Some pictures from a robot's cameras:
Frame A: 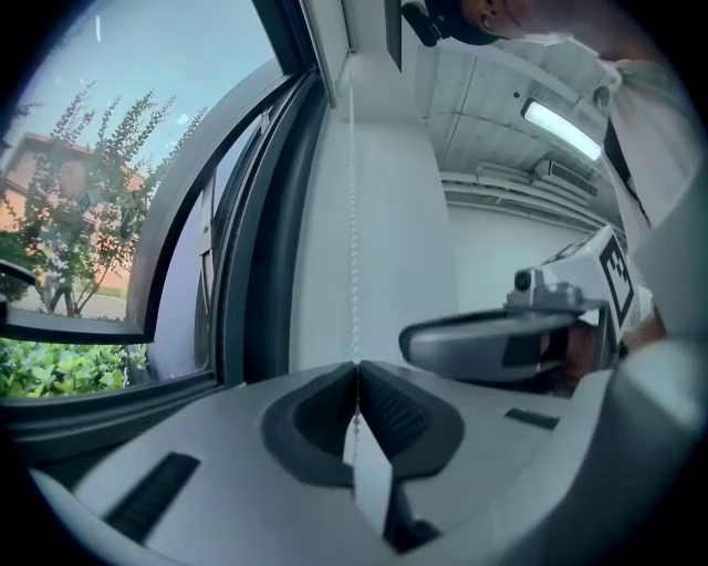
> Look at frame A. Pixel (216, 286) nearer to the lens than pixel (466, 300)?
yep
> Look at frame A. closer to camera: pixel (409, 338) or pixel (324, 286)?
pixel (409, 338)
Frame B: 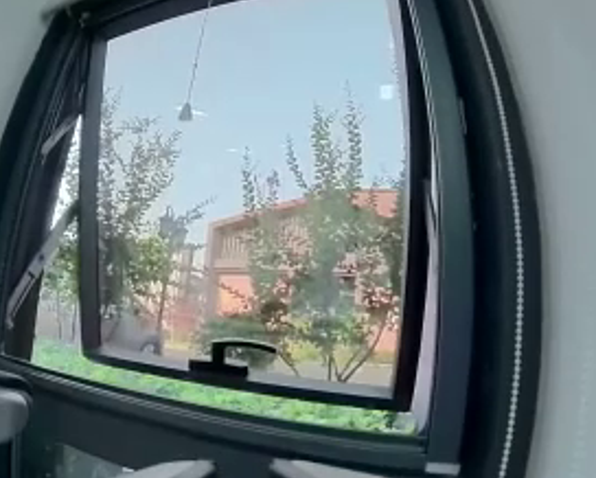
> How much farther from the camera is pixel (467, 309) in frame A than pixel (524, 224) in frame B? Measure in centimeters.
139.2
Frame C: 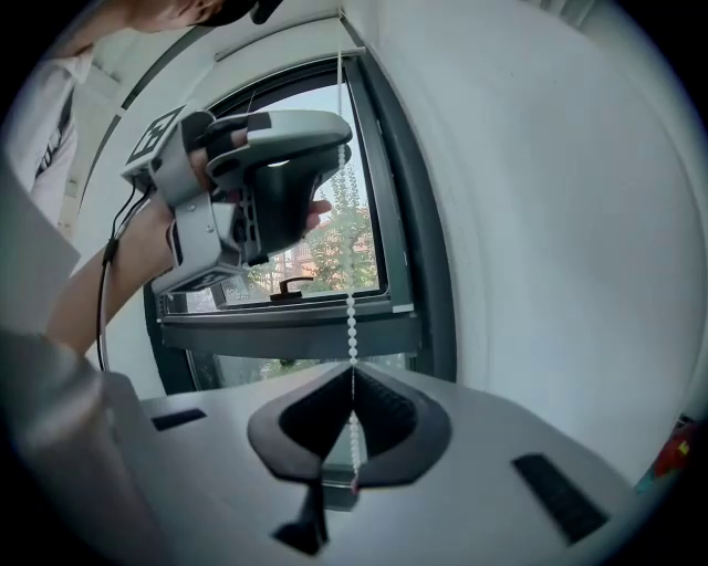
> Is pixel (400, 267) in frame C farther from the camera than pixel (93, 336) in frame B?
nope
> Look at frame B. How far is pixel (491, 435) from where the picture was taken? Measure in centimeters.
23.3
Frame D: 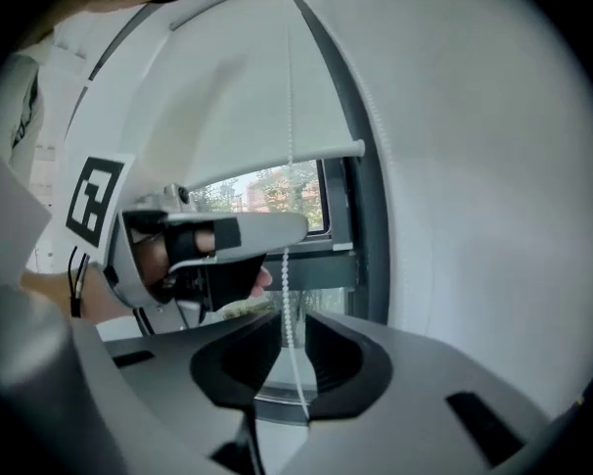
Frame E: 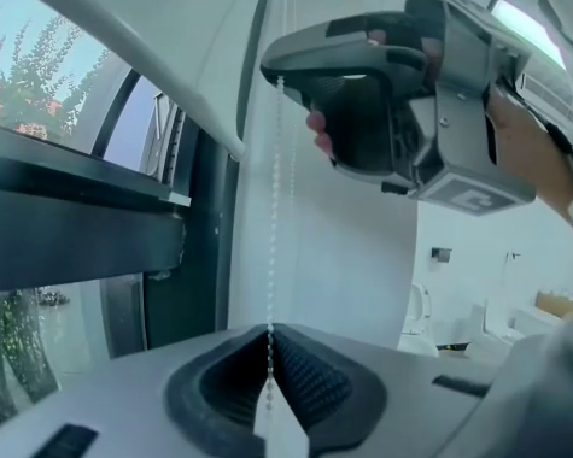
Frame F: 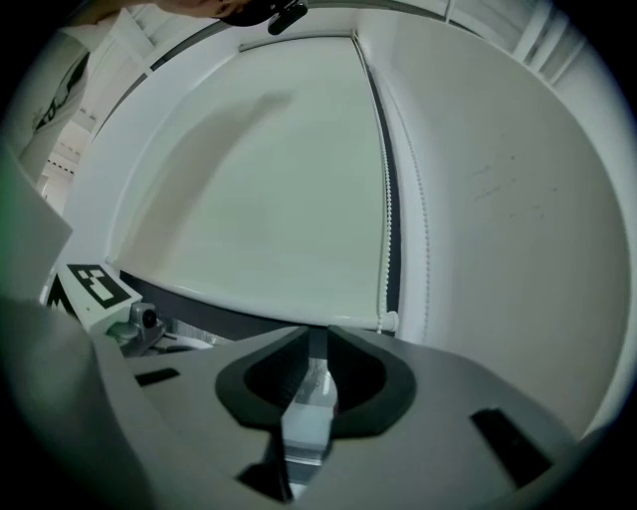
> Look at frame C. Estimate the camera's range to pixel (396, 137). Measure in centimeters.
22.7
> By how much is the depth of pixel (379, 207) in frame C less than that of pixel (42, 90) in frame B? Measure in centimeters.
26.8
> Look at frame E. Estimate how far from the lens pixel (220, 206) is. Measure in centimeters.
20.2
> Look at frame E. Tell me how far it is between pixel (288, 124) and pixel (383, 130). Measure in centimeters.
15.4
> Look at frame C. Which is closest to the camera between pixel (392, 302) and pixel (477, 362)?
pixel (477, 362)
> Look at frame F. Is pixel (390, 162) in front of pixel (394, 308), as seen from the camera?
nope
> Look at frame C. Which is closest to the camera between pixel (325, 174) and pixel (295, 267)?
pixel (325, 174)
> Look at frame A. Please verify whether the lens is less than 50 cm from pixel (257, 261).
yep
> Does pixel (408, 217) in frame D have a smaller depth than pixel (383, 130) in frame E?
nope
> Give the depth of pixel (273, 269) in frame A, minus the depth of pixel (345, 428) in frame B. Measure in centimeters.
-9.5
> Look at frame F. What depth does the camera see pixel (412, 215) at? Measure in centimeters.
18.8
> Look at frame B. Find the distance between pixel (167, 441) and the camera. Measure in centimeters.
30.6
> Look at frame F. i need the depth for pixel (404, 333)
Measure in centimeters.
17.1
